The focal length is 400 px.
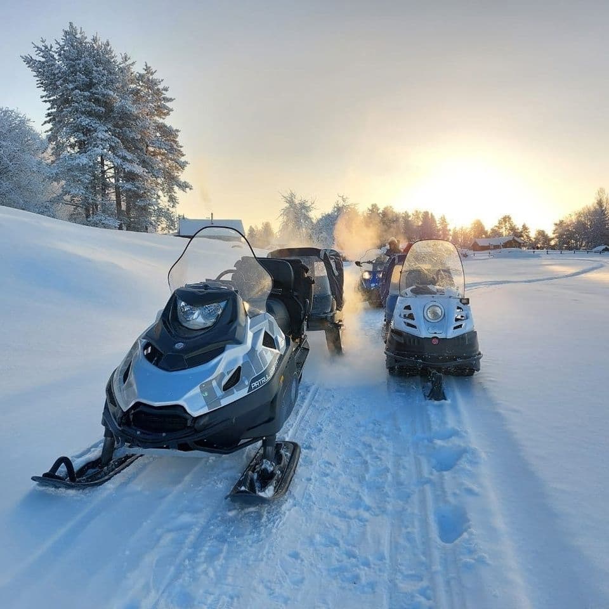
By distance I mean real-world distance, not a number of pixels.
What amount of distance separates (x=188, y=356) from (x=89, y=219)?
2496 centimetres

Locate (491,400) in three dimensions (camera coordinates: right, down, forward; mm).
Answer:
(2052, 1052, 4422)

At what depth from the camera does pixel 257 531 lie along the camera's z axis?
8.18 feet

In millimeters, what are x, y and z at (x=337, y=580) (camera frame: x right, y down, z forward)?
(177, 1468, 2152)

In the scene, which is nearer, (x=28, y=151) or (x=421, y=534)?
(x=421, y=534)

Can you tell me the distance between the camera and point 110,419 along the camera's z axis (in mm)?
2689

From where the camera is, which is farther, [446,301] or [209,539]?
[446,301]

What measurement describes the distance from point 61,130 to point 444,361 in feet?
87.9

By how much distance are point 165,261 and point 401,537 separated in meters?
13.9

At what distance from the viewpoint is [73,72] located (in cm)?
2289

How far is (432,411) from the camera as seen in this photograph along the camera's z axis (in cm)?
423

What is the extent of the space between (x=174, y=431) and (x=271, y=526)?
2.80 ft

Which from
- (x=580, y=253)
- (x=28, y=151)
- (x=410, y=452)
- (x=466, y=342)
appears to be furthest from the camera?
(x=580, y=253)

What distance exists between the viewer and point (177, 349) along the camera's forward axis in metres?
2.71

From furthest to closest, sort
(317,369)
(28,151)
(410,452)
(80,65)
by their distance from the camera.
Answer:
(28,151)
(80,65)
(317,369)
(410,452)

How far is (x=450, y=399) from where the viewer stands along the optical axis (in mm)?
4566

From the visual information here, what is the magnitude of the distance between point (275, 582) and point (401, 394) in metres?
3.00

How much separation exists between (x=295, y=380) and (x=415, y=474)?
1.28 m

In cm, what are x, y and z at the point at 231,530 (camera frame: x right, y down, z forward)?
(-45, 140, 250)

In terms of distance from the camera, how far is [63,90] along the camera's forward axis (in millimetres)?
22688

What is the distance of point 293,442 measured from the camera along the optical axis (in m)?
3.35

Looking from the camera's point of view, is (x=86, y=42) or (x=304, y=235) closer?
(x=86, y=42)

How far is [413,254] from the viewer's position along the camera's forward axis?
230 inches
